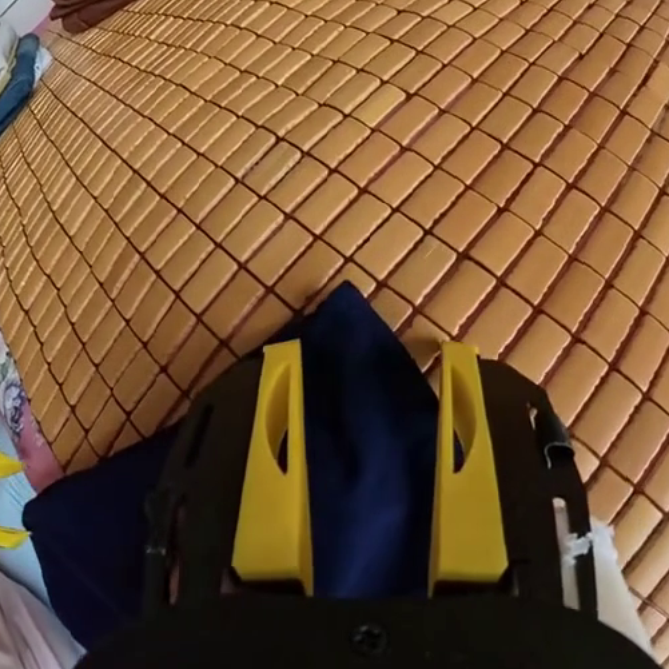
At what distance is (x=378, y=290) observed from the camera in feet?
0.491

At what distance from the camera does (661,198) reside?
134 mm

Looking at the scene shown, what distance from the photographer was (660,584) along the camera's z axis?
0.086 metres

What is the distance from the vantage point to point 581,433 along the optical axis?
11.9cm

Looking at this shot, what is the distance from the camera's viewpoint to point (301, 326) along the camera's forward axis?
0.477 ft

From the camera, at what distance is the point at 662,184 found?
132 mm

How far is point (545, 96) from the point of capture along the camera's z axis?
15.8cm

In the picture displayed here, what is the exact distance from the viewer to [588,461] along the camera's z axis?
0.391 ft

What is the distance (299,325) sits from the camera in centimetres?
14.6
